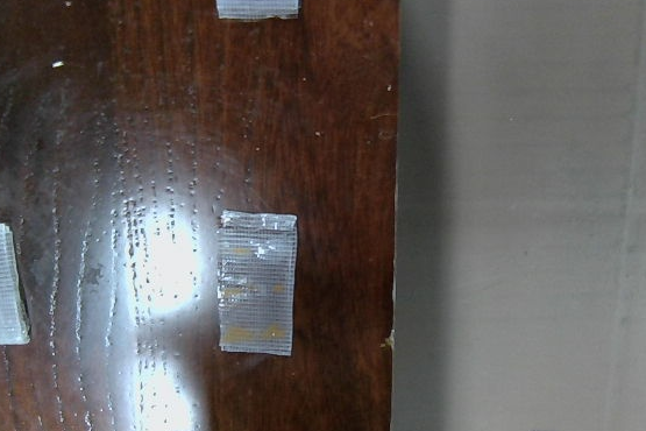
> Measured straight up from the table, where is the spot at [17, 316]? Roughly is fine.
approx. 199 mm
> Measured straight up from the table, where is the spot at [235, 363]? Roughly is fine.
approx. 199 mm
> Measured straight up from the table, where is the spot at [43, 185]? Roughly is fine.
approx. 198 mm
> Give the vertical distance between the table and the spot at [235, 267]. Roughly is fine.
approx. 199 mm
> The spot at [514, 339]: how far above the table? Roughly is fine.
approx. 0 mm
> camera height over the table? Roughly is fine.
approx. 420 mm
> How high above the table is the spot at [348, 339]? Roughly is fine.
approx. 200 mm
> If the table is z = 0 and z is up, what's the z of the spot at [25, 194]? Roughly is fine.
approx. 198 mm
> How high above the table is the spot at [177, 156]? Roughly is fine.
approx. 198 mm
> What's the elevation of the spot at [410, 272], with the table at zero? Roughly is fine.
approx. 0 mm
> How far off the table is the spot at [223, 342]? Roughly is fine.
approx. 199 mm
